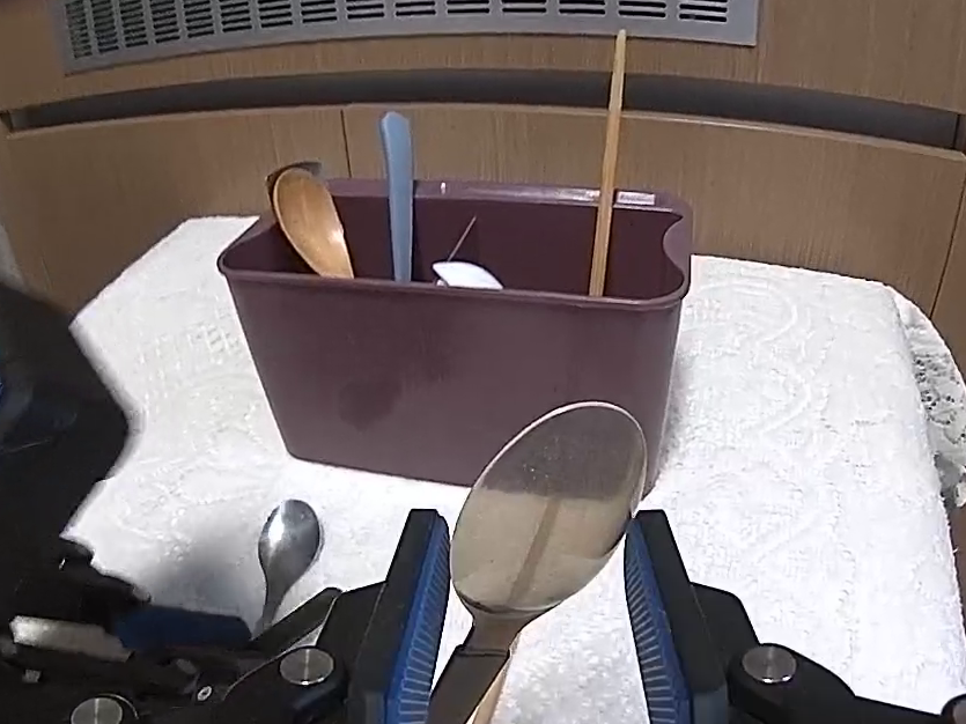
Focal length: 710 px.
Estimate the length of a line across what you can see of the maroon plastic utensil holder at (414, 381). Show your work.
True size ≈ 13.3 cm
Edges: (443, 481), (458, 183)
Size in the image = √((458 − 443)² + (481 − 183)²) = 298 px
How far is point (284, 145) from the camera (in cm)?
51.7
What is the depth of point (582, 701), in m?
0.224
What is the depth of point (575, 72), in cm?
44.1
